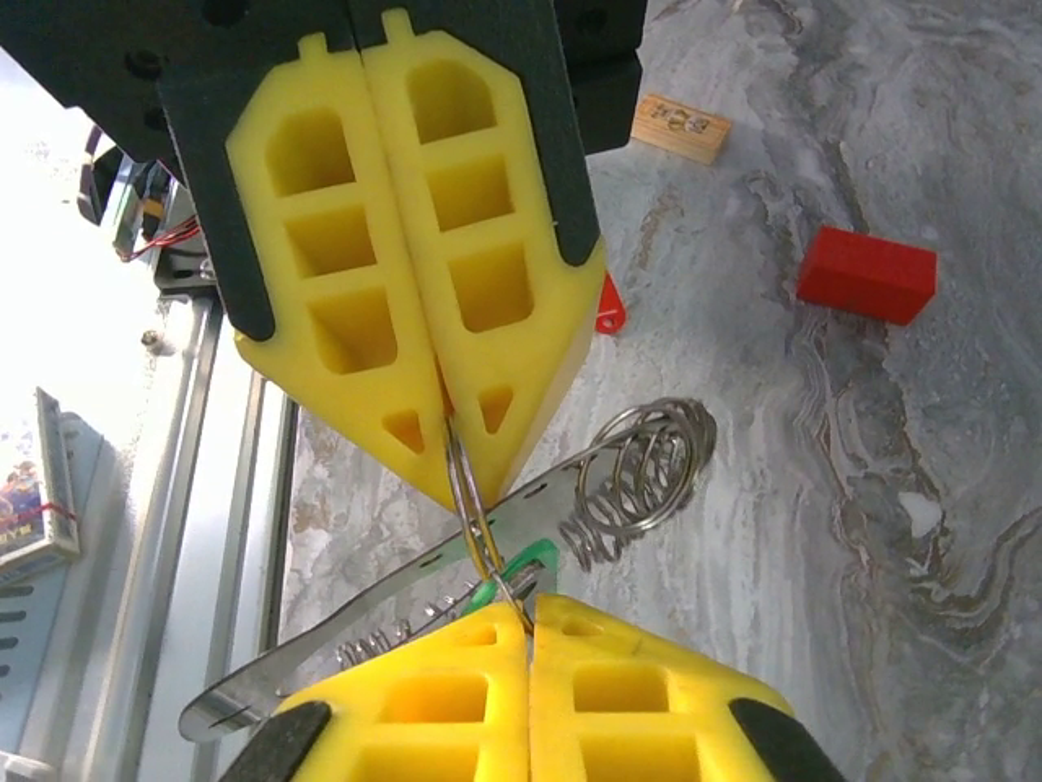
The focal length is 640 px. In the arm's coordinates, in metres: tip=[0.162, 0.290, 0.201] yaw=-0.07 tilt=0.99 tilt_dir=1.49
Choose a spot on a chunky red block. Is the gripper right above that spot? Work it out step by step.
Chunky red block: at (855, 272)
Spot straight below the gripper: (522, 722)
Gap right in the image ≈ 0.171 m
Gap up in the image ≈ 0.199 m
Image right, in the arm's axes = (cos(yaw), sin(yaw)) = (cos(-0.07), sin(-0.07)) = (0.998, -0.070)
Image up, in the arm's axes = (-sin(yaw), cos(yaw)) = (0.070, 0.998)
Move = gap right · image right + gap up · image up = 0.171 · (0.998, -0.070) + 0.199 · (0.070, 0.998) = (0.185, 0.187) m
Goal = tip + move = (0.162, 0.290) + (0.185, 0.187) = (0.347, 0.477) m
Length of the move = √(0.185² + 0.187²) = 0.263 m
Lined up (within 0.02 m)? 0.263 ≥ 0.02, so no
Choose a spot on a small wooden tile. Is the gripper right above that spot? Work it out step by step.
Small wooden tile: at (668, 123)
Spot straight below the gripper: (522, 722)
Gap right in the image ≈ 0.096 m
Gap up in the image ≈ 0.337 m
Image right, in the arm's axes = (cos(yaw), sin(yaw)) = (cos(-0.07), sin(-0.07)) = (0.998, -0.070)
Image up, in the arm's axes = (-sin(yaw), cos(yaw)) = (0.070, 0.998)
Move = gap right · image right + gap up · image up = 0.096 · (0.998, -0.070) + 0.337 · (0.070, 0.998) = (0.119, 0.330) m
Goal = tip + move = (0.162, 0.290) + (0.119, 0.330) = (0.281, 0.620) m
Length of the move = √(0.119² + 0.330²) = 0.351 m
Lined up (within 0.02 m)? 0.351 ≥ 0.02, so no
